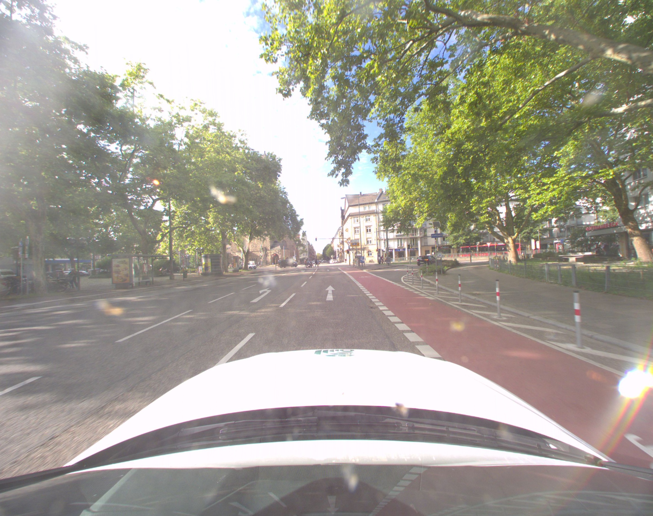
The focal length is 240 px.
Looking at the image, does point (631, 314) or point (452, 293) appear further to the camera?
point (452, 293)

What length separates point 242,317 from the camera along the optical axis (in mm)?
6552

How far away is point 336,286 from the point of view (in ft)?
44.6

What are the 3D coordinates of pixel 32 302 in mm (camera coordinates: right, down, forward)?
(-13924, 2102, 11385)

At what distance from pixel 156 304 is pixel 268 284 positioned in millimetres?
7107

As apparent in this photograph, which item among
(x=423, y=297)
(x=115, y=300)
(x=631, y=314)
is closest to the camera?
(x=631, y=314)

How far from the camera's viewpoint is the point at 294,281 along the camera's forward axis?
17682 millimetres

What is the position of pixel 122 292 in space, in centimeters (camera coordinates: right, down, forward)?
(-1271, 216, 1489)

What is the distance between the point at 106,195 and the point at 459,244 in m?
68.9

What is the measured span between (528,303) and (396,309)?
3841 millimetres

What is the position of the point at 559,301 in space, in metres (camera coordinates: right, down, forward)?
(6.68, 1.29, 7.14)

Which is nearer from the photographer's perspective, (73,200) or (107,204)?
(107,204)

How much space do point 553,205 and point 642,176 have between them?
64.6ft

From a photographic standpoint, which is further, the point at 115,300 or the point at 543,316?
the point at 115,300

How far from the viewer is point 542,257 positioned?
32.3 metres

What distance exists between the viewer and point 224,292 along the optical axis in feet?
41.5

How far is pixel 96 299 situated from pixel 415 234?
72.7 meters

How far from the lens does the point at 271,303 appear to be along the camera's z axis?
8612 mm

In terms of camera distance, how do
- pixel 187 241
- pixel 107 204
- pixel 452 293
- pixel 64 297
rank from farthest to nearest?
1. pixel 187 241
2. pixel 107 204
3. pixel 64 297
4. pixel 452 293

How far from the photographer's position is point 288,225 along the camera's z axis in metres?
45.4

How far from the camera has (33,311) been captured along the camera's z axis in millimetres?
9230

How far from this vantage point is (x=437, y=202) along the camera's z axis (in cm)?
1131

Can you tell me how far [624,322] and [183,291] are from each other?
18.1 m
